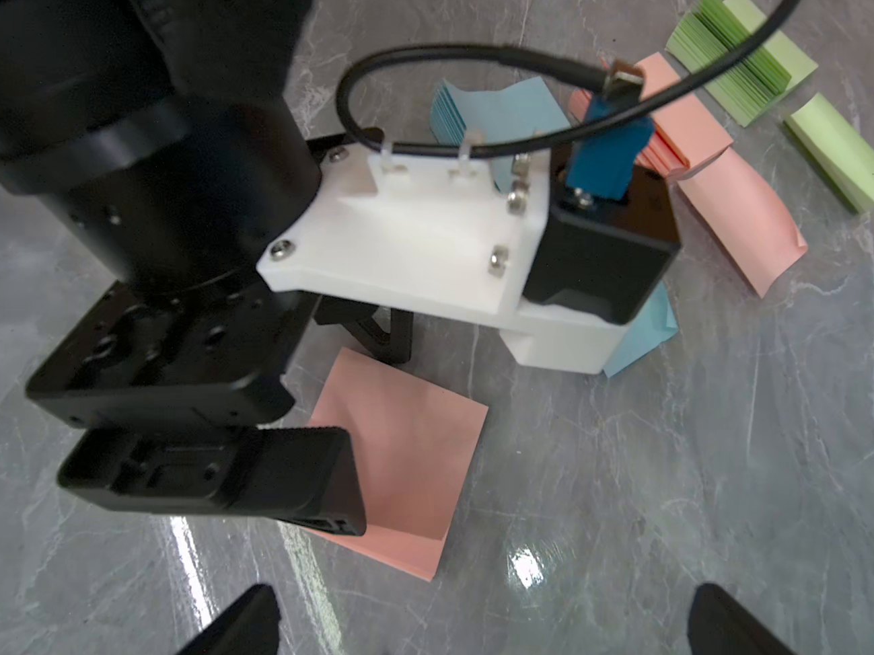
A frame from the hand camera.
Estimate the physical length of the pink page at [729, 193] from the picture.
[A] 3.0 inches
[B] 12.4 inches
[C] 25.4 inches
[D] 6.1 inches
=> [A]
The green page at [842, 150] is how far from the camera?
[A] 18.0 inches
[B] 11.3 inches
=> [B]
